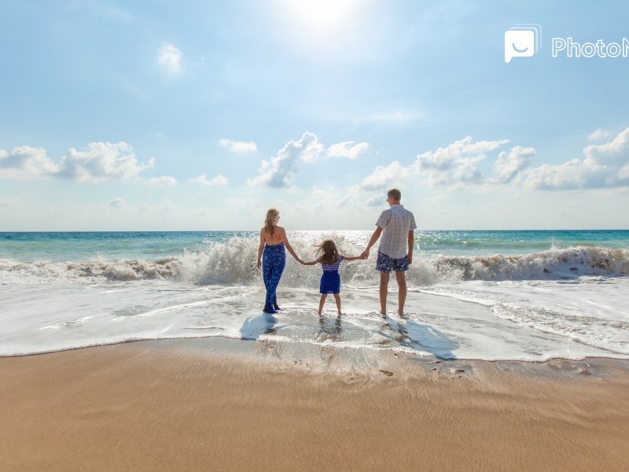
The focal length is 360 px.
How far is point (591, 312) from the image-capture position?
243 inches

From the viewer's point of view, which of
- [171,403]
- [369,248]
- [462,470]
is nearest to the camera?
[462,470]

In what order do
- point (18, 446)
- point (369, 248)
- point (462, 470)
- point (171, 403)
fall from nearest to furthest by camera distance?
1. point (462, 470)
2. point (18, 446)
3. point (171, 403)
4. point (369, 248)

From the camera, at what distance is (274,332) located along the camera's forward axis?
5023 millimetres

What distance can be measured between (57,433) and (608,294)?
10480 mm

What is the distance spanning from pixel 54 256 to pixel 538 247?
2714cm

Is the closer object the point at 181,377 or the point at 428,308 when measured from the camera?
the point at 181,377

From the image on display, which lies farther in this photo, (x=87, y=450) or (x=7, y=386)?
(x=7, y=386)

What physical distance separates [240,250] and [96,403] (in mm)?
9439

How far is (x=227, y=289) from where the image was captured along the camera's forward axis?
367 inches

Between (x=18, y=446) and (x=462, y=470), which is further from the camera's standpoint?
(x=18, y=446)

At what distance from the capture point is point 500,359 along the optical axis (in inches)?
151

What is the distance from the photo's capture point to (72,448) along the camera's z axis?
2310 millimetres

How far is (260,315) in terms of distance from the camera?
6147mm

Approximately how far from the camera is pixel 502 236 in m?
41.7

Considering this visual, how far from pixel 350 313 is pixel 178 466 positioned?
438 cm

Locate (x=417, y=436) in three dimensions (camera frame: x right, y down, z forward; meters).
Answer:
(0.68, 1.32, 2.33)

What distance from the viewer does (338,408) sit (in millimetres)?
2711

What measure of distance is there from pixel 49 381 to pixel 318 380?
244cm

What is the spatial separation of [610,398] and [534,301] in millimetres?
4953

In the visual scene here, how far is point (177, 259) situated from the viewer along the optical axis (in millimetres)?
13711

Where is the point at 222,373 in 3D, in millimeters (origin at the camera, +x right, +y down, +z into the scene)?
(-876, 1329, 3522)

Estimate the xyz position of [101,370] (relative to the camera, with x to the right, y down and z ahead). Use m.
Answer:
(-2.07, 1.32, 3.63)
